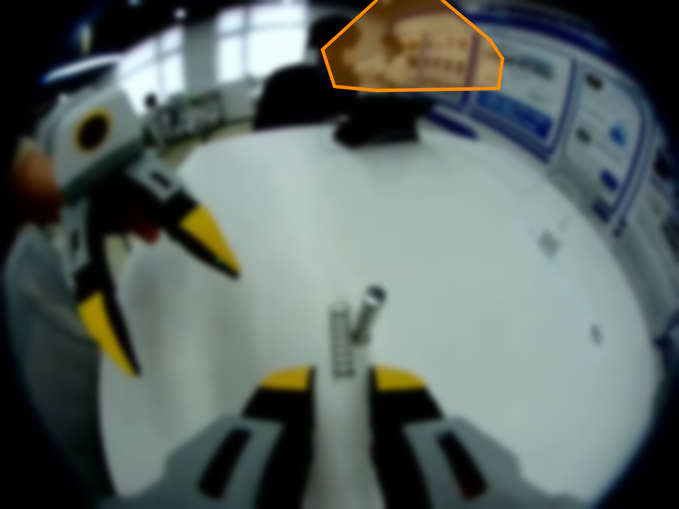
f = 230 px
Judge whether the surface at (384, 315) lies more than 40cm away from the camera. No.
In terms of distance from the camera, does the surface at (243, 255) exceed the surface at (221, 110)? No.
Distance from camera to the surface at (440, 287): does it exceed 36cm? No.
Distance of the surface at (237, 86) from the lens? 284cm.
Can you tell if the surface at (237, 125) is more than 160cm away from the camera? Yes.
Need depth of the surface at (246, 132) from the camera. 299cm.
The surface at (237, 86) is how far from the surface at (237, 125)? 84cm.
